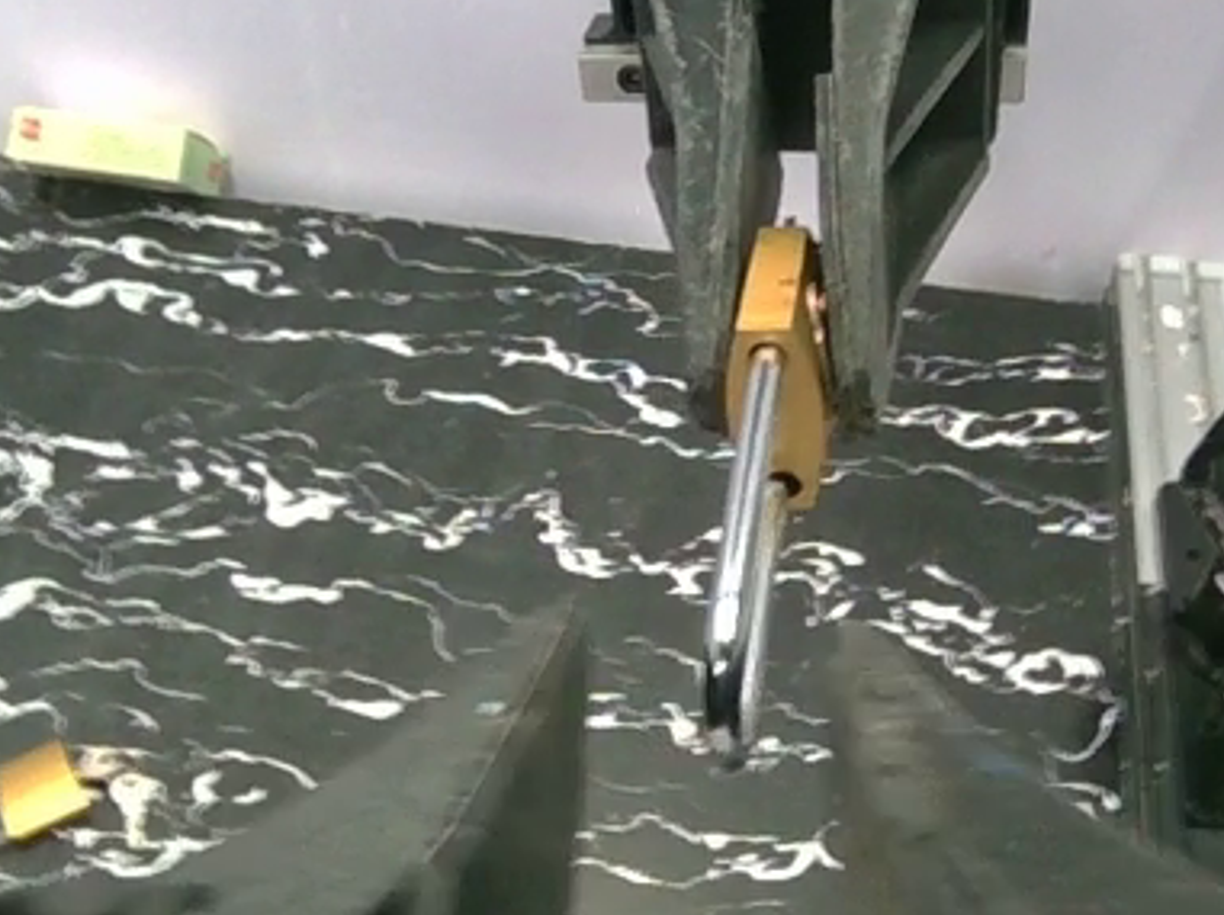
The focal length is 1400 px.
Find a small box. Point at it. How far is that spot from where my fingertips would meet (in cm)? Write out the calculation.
Where the fingertips would meet: at (694, 638), depth ≈ 14.9 cm
Small box: at (159, 155), depth ≈ 84.5 cm
Forward = object depth - fingertip depth = 84.5 - 14.9 = 69.6 cm
Right of the fingertips ≈ -33.8 cm
Down from the fingertips ≈ -21.1 cm
Straight-line distance = √(forward² + right² + down²) = √(69.6² + (-33.8)² + (-21.1)²) = 80.2 cm
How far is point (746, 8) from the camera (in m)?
0.195
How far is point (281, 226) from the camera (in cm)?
85.6
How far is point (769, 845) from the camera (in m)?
0.590
